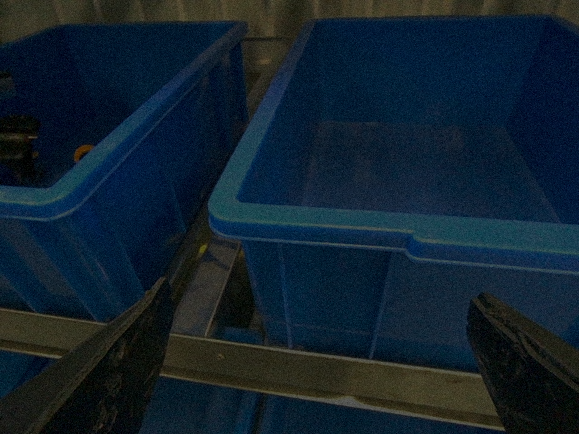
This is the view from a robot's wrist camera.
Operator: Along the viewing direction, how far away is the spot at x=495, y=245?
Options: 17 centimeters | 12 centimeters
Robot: 17 centimeters
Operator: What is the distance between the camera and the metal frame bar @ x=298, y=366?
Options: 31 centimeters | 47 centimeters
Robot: 31 centimeters
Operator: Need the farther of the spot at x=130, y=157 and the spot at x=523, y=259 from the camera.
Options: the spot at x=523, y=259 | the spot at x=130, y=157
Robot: the spot at x=130, y=157
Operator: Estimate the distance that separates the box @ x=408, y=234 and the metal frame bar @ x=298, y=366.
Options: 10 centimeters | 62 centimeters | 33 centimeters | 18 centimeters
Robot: 18 centimeters
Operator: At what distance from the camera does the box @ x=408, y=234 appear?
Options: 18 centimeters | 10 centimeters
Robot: 18 centimeters
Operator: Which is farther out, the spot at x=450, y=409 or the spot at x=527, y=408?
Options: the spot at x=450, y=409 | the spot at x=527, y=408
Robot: the spot at x=450, y=409
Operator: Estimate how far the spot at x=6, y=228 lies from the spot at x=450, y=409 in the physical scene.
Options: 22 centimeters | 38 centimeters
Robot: 38 centimeters
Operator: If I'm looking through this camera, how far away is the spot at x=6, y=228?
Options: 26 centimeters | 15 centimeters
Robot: 26 centimeters
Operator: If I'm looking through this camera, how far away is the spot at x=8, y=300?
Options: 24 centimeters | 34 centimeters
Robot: 34 centimeters
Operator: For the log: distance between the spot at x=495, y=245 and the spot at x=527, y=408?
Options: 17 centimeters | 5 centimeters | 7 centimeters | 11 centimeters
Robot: 11 centimeters
